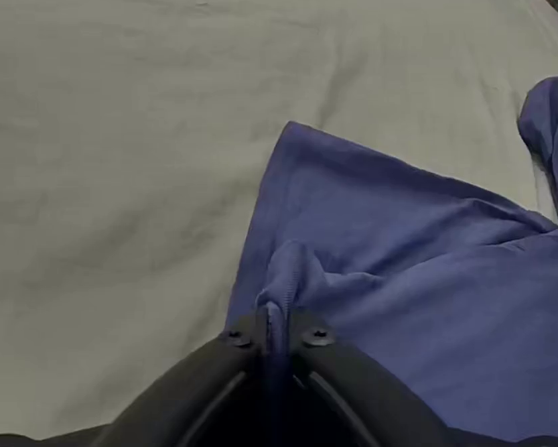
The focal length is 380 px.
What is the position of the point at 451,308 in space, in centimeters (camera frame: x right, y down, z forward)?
(9.0, 4.8, 18.8)

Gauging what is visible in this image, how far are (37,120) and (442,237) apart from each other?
30.2 cm

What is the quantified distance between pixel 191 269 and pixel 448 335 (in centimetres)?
14.1

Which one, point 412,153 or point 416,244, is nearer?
point 416,244

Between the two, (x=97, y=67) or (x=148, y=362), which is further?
(x=97, y=67)

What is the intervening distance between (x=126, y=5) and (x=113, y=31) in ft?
0.166

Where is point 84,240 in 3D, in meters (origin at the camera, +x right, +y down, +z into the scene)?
(-0.109, 0.014, 0.200)

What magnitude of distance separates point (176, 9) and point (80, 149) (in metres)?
0.200

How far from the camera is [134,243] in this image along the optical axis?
209 mm

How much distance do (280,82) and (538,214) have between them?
0.269m

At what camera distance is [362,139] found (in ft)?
1.001

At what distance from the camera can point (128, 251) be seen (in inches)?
8.07

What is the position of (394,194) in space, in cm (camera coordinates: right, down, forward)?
(8.6, -2.0, 27.6)

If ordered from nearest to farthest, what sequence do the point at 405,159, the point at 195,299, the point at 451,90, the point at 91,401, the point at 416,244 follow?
the point at 91,401 < the point at 195,299 < the point at 416,244 < the point at 405,159 < the point at 451,90

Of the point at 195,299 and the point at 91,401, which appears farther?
the point at 195,299

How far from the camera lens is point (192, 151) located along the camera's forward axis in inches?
9.93

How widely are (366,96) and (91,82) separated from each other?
0.243m

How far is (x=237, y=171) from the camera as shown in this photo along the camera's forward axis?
0.834 feet

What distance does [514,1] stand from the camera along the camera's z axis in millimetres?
792

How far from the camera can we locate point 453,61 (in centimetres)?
43.7

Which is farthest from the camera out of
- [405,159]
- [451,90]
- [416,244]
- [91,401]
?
[451,90]

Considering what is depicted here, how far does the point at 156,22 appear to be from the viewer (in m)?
0.314

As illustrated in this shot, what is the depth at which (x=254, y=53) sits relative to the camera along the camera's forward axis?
1.069 ft
